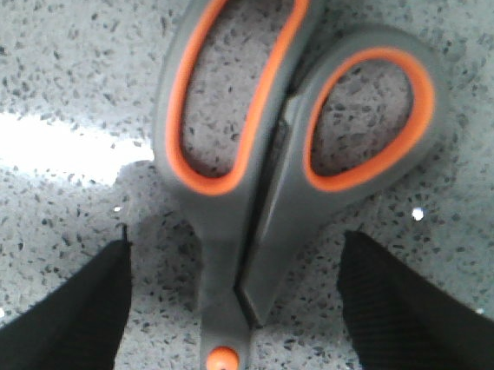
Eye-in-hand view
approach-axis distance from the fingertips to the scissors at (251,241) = 8 mm
